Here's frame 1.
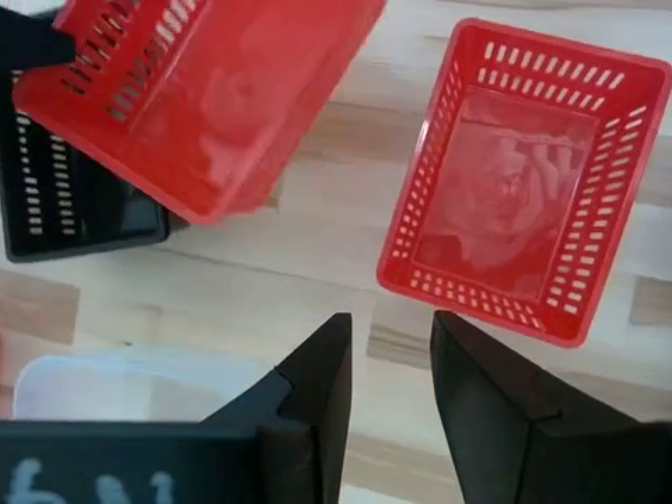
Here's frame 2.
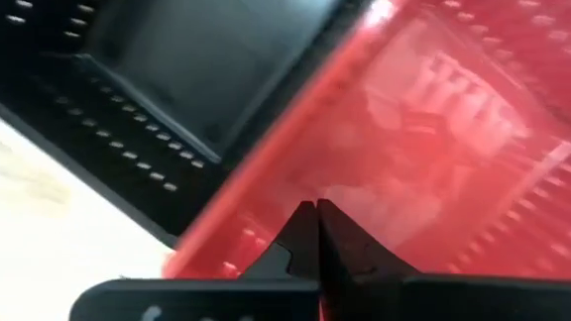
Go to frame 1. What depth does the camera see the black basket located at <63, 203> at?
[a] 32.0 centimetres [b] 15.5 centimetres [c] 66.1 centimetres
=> a
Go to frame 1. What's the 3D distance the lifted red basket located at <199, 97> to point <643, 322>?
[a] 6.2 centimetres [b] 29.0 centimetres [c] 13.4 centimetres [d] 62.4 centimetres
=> b
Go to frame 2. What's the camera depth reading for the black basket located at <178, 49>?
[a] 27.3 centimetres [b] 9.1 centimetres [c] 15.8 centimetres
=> c
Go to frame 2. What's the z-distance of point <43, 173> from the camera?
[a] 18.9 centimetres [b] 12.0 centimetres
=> a
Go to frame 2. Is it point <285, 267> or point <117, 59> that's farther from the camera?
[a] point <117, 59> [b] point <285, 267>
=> a
